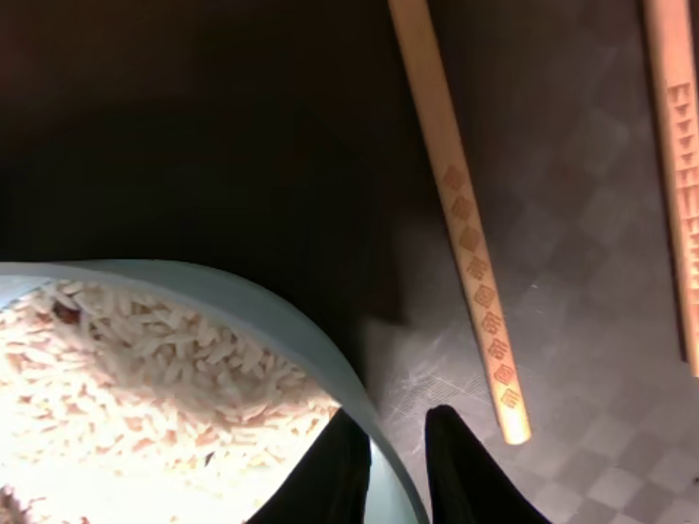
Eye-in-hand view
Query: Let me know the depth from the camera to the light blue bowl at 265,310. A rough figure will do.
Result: 0.10 m.
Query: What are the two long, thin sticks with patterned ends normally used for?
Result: Picking up food
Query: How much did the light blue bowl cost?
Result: Can't tell from the photo
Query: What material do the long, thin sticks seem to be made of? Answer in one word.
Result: Wood
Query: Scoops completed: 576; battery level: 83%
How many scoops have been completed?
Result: 576 scoops have been completed.
